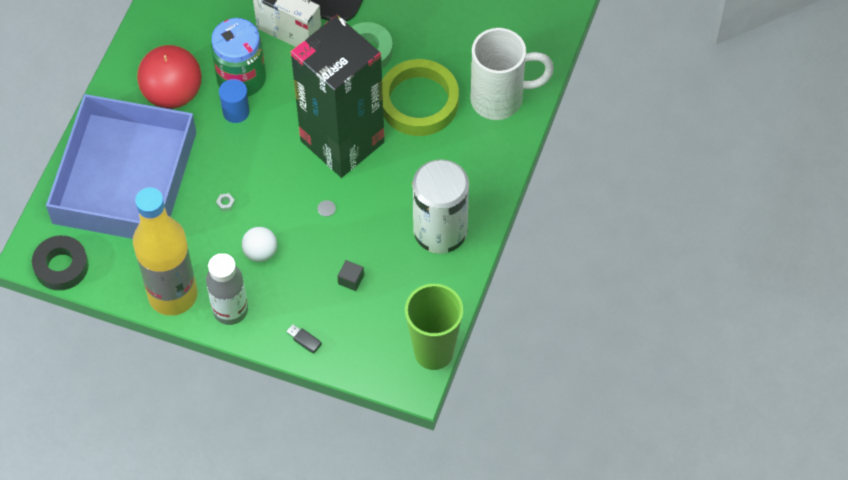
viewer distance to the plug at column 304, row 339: 2.38 m
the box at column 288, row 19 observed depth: 2.54 m
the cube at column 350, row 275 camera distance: 2.41 m
